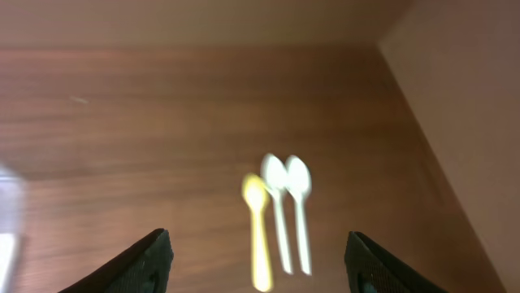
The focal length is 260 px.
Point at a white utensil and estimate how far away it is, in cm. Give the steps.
Location: (298, 176)
Edge pixels: (297, 157), (302, 270)
Apparent size = √((302 − 297)² + (270 − 157)²) = 113 px
True size ≈ 16.3 cm
Distance = focal length × true size / apparent size = 260 × 16.3 / 113 = 37.5 cm
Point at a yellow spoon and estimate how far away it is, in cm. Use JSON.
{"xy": [255, 195], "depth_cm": 39.2}
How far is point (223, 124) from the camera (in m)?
0.436
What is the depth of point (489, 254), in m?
0.435
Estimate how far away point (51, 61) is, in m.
0.419
